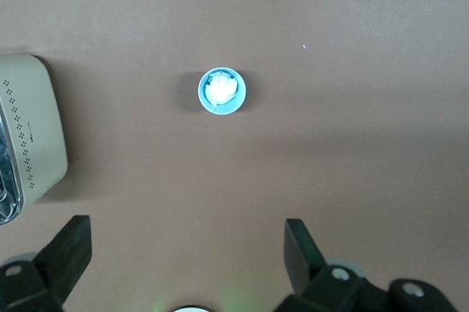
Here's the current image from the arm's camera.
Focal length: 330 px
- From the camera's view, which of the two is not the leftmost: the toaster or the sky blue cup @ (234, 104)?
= the sky blue cup
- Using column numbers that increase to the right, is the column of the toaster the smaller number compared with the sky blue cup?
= yes
